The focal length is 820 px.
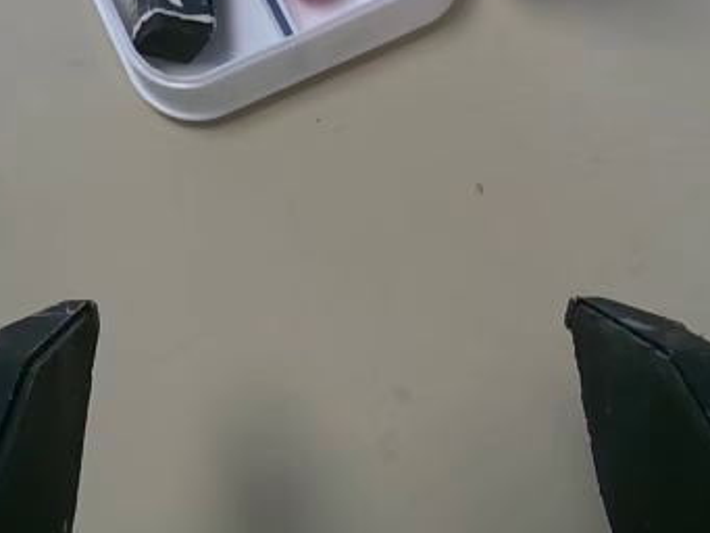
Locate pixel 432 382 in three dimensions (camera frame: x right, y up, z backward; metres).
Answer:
(0.016, -0.025, -0.179)

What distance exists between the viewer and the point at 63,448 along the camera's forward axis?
0.102 meters

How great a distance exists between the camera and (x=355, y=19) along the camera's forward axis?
190 mm

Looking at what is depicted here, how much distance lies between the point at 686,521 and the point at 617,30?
0.141 meters

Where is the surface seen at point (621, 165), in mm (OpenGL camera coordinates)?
(60, 23, -193)

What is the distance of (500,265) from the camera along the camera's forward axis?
186 millimetres

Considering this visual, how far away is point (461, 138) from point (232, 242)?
5.9 cm

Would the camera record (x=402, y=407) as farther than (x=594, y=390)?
Yes

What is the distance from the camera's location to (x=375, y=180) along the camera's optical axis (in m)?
0.192

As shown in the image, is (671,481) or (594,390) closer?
(671,481)

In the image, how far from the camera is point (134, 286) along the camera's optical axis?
0.602ft

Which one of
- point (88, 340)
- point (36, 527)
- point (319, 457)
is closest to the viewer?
point (36, 527)

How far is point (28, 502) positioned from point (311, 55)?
0.436 ft

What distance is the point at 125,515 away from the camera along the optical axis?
169 millimetres

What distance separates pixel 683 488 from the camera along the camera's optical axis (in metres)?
0.093

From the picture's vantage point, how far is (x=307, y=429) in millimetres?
175

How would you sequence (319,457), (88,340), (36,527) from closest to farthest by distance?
(36,527)
(88,340)
(319,457)

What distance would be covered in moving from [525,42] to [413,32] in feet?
0.088

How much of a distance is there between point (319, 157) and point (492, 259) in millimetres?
46

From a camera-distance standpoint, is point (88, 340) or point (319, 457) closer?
point (88, 340)

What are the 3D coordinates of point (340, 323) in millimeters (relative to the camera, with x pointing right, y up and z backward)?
(-4, -13, -182)

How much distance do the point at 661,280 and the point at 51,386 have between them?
0.448 ft

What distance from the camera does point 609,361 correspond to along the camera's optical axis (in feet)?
0.366
